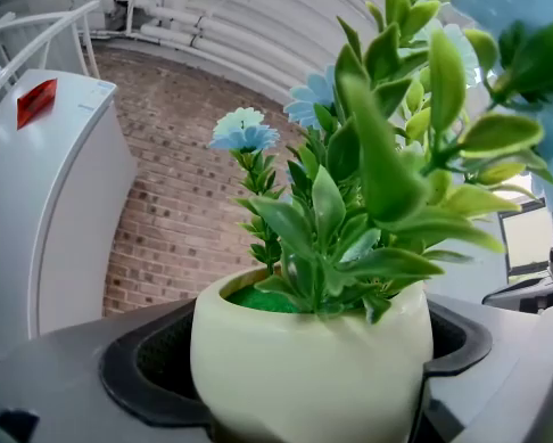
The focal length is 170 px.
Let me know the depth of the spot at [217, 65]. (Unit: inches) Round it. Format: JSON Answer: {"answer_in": 43}
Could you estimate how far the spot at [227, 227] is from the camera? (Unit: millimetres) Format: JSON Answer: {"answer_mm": 1014}
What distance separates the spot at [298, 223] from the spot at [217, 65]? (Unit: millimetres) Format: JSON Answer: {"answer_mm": 1683}
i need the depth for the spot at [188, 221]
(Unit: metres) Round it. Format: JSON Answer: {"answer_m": 0.93}
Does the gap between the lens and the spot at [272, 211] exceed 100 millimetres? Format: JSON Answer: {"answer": false}
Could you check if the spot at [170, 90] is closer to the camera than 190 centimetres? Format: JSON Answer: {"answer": true}
